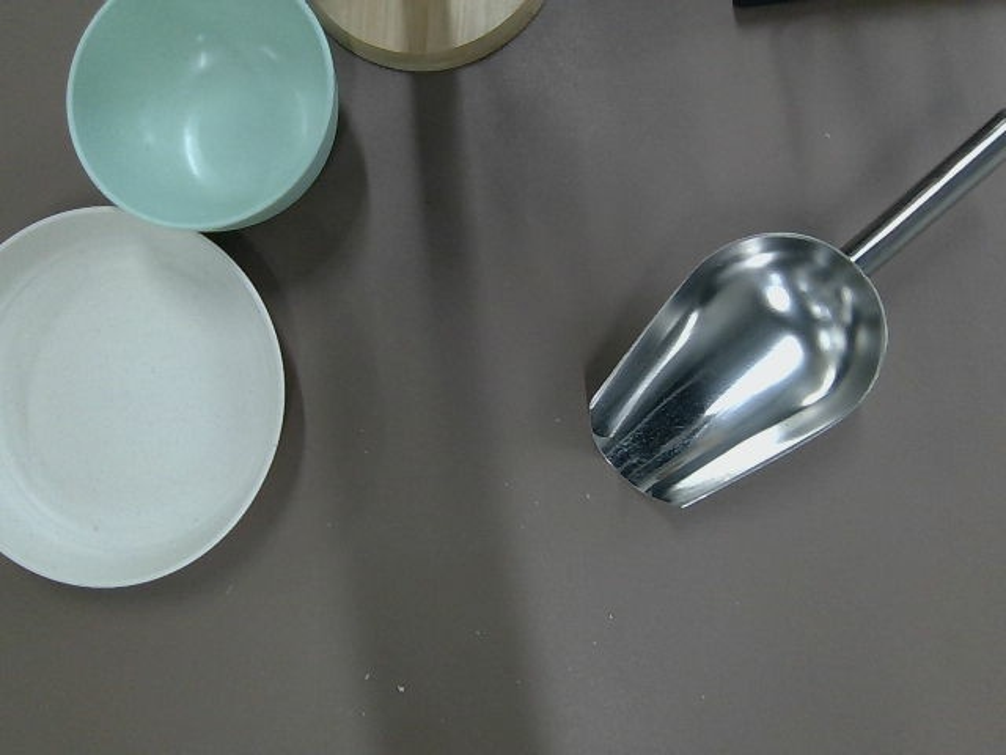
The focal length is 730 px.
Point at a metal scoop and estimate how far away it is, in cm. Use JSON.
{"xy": [739, 370], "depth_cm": 34.9}
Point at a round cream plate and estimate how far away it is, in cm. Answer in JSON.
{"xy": [128, 395], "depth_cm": 40.3}
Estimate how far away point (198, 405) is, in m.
0.400
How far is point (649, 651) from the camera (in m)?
0.375
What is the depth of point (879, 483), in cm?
36.8
